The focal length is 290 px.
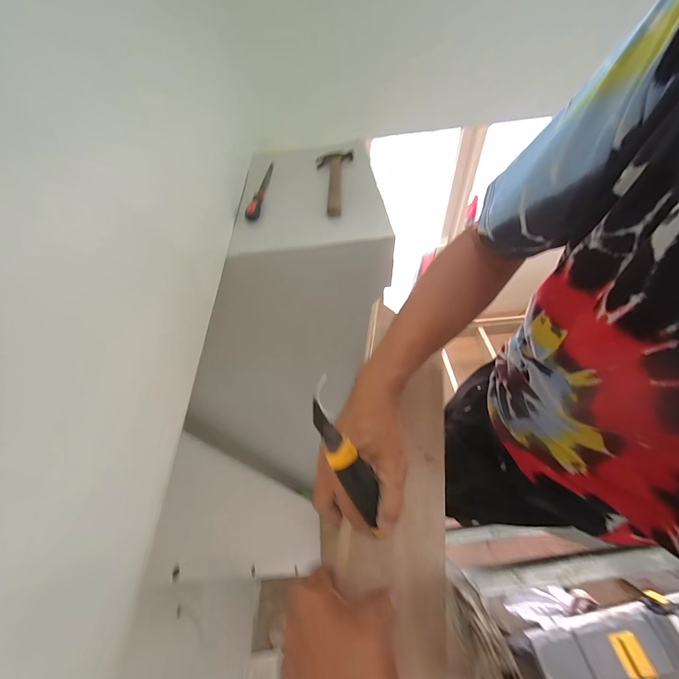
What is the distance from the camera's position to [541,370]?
1.079ft

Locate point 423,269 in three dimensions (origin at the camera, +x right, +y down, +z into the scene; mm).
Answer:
(713, -598, 2499)

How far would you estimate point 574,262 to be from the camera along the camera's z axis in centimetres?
23.4

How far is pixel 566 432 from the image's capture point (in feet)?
0.982

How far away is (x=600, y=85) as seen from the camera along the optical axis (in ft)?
0.638

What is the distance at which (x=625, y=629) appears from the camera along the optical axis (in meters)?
1.053

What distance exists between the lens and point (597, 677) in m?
0.975

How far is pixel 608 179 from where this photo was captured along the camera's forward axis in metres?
0.200

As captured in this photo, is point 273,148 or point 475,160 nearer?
point 273,148

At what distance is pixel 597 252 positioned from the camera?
0.217 m

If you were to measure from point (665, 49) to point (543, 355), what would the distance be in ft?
0.756

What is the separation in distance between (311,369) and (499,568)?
0.787 m

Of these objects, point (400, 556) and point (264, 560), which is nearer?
point (400, 556)

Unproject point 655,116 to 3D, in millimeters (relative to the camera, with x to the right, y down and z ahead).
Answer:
(177, -125, 165)

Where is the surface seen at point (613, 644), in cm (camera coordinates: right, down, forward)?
(95.6, 106.8, 102.5)

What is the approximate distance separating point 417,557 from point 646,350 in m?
0.289

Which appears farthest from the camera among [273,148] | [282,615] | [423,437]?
[282,615]

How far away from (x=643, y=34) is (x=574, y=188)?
0.269 feet

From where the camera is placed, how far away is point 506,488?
0.408 metres

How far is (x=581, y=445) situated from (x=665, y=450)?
76 mm

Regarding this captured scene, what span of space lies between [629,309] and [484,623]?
290 mm

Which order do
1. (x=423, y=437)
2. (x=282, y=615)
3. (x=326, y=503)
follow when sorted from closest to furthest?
1. (x=326, y=503)
2. (x=423, y=437)
3. (x=282, y=615)

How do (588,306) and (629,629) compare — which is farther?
(629,629)
